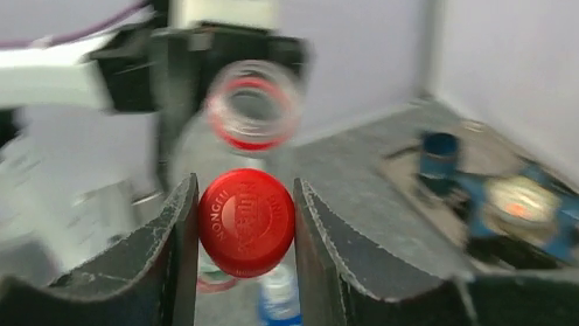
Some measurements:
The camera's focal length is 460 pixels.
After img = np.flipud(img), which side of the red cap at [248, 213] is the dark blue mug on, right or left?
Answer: right
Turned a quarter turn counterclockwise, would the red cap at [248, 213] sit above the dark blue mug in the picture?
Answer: no
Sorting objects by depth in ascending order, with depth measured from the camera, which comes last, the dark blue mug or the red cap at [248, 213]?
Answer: the dark blue mug
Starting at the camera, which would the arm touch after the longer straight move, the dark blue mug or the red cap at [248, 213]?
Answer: the dark blue mug
